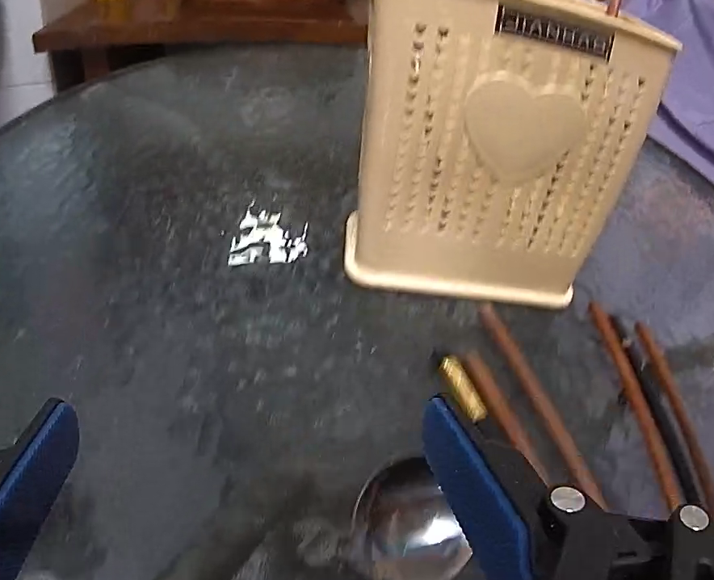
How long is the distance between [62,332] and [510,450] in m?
0.202

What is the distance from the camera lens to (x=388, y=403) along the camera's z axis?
0.681ft

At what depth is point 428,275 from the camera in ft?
0.840

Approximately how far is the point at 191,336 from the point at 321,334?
60 mm

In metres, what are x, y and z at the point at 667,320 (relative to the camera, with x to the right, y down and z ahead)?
(0.204, 0.022, 0.275)

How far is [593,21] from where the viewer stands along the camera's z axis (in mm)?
160

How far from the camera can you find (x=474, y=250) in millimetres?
244

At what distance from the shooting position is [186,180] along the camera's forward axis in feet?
1.030

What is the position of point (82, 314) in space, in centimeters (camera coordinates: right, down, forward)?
(-13.2, 1.3, 21.5)

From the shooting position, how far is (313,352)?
22.2cm

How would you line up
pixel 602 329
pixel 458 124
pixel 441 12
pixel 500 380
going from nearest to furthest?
pixel 441 12, pixel 458 124, pixel 500 380, pixel 602 329

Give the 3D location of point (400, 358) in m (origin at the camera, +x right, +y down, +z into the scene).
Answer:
(0.020, 0.031, 0.227)

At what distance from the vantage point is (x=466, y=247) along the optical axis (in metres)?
0.242

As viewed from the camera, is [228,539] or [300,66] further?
[300,66]

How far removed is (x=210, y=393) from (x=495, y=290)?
155mm

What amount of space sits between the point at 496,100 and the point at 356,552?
0.583 feet

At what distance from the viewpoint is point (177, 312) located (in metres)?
0.227

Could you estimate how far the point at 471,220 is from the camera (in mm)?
231

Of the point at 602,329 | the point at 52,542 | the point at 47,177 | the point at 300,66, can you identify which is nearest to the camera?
the point at 52,542

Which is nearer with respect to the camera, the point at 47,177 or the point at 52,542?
the point at 52,542

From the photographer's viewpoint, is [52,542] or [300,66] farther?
[300,66]

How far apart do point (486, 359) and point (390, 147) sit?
10.9 centimetres

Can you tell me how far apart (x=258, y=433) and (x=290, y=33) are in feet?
2.274
